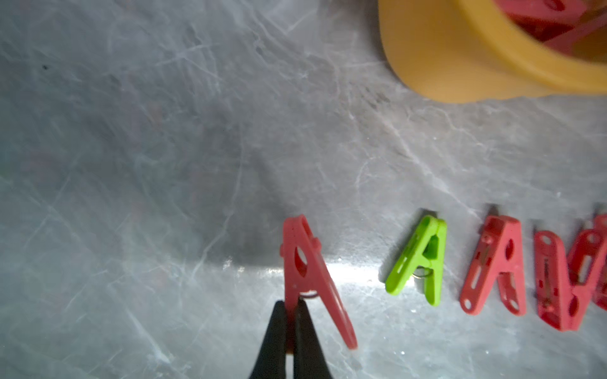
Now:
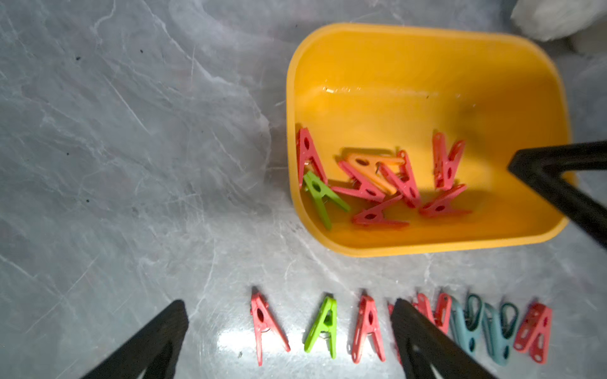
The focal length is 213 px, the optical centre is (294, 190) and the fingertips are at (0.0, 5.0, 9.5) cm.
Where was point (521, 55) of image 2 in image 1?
out of view
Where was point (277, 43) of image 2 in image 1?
out of view
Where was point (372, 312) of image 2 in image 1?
[514, 242]
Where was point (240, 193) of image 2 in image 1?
[276, 39]
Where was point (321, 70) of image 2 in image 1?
out of view
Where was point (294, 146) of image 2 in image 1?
out of view
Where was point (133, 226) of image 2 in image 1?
[118, 106]
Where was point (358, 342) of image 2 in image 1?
[478, 284]
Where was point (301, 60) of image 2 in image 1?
out of view
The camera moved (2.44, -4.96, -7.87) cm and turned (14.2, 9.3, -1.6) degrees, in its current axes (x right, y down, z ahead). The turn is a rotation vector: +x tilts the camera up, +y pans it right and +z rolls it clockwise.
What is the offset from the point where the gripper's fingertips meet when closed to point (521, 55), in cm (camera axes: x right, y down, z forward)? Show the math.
In image 1: out of view, so can't triangulate
Estimated depth ≈ 18.0 cm
Right of the camera ≈ 19.4 cm
Down from the camera ≈ -10.7 cm
From the fingertips = (right, down, depth) - fingertips = (19.4, -10.7, 18.0) - (0.0, 5.0, 9.5) = (19.4, -15.7, 8.5) cm
Would the fingertips close on that exact spot? no
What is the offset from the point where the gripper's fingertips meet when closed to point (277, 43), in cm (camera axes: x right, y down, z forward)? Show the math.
In image 1: out of view, so can't triangulate
Estimated depth ≈ 22.4 cm
Right of the camera ≈ -1.7 cm
Down from the camera ≈ -14.5 cm
From the fingertips = (right, down, depth) - fingertips = (-1.7, -14.5, 22.4) - (0.0, 5.0, 9.5) = (-1.7, -19.5, 12.9) cm
Would the fingertips close on that exact spot? no
